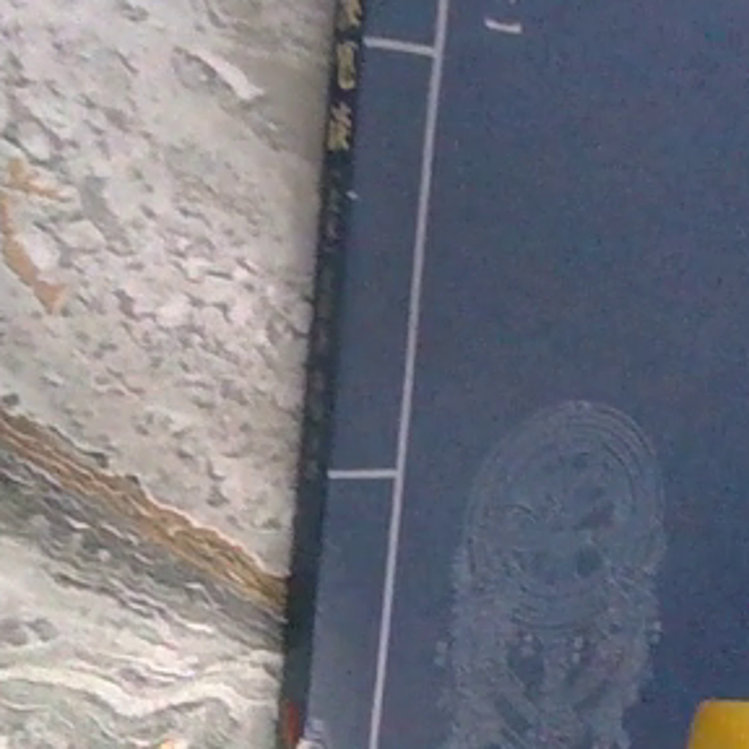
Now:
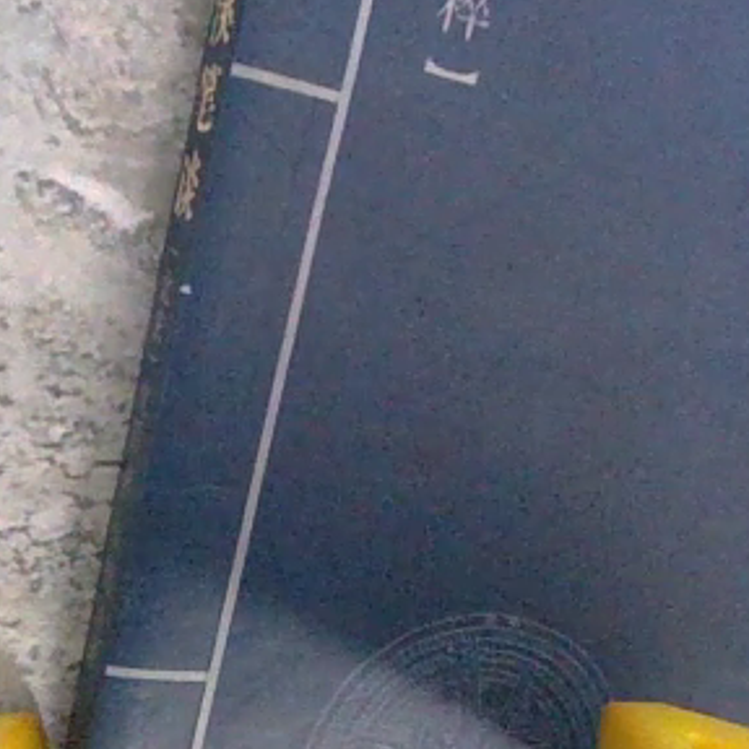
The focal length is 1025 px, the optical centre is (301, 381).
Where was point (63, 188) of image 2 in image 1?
[204, 63]
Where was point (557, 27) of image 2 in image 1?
out of view
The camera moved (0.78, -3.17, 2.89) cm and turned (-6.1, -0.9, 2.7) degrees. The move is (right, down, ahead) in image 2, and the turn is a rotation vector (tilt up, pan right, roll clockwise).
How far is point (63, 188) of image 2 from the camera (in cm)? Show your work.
In image 1: (204, 63)
Lens distortion: small
Corrected for the turn = (204, 63) rotated by (6.1, 0.9, -2.7) degrees = (199, -56)
Disparity in y = -56 − 188 = -244 px
Pixels from centre = -56 − 381 = -437 px
Depth = (focal length × move down − pixels from centre × move ahead) ÷ disparity = (1025 × (-3.17) − (-437) × 2.89) ÷ (-244) = (-3249.25 − (-1262.93)) ÷ (-244) = -1986.32 ÷ (-244) = 8.1 cm
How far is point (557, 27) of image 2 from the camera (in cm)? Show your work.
In image 1: out of view, so can't triangulate
Depth by eye ≈ 8.2 cm
